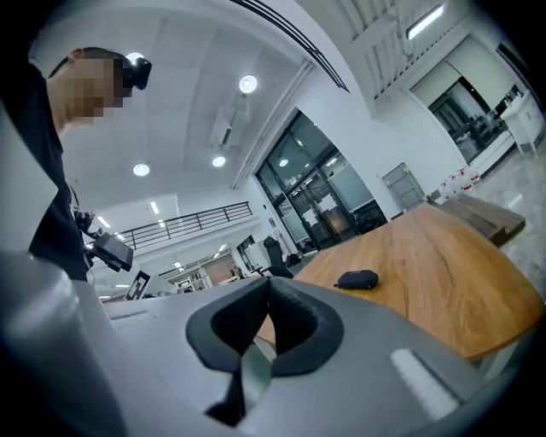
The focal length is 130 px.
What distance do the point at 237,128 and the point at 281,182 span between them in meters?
2.603

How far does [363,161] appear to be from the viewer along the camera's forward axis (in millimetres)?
2552

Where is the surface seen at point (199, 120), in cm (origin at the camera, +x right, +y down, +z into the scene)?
(-236.5, -308.4, 339.6)

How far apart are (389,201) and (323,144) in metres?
2.407

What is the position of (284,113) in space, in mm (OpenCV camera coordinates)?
(468, -3388, 3719)

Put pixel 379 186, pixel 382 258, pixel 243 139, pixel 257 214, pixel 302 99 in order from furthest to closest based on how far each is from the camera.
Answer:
pixel 257 214
pixel 243 139
pixel 302 99
pixel 379 186
pixel 382 258

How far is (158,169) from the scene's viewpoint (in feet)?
12.581

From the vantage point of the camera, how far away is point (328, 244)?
4.109 metres

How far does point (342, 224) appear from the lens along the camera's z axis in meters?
3.595

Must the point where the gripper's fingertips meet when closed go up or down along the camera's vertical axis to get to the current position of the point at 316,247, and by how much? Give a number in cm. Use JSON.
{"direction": "down", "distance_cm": 117.6}

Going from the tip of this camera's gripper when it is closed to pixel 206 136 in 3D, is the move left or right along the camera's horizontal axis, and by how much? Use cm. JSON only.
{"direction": "left", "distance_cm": 232.8}

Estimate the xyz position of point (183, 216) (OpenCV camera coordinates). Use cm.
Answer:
(-339.5, 9.8, 449.2)

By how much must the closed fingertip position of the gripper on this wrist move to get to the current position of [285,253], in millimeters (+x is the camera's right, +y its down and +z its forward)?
(586, 1532, 4845)

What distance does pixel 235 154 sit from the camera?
517.3cm

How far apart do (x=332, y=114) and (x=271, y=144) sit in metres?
2.451

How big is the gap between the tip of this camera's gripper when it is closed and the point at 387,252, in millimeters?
617

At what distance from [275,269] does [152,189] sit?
5.870 meters

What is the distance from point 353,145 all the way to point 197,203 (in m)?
5.900

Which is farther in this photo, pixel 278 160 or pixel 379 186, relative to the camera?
pixel 278 160

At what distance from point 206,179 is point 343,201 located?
5736 millimetres

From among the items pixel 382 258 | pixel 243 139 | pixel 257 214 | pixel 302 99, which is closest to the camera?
pixel 382 258

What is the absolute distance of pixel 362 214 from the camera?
9.904 ft

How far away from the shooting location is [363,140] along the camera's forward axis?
2393 mm

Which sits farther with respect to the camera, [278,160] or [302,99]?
[278,160]

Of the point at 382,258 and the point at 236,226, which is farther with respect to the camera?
the point at 236,226

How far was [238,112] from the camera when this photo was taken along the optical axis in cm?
354.1

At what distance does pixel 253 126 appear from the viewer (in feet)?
14.311
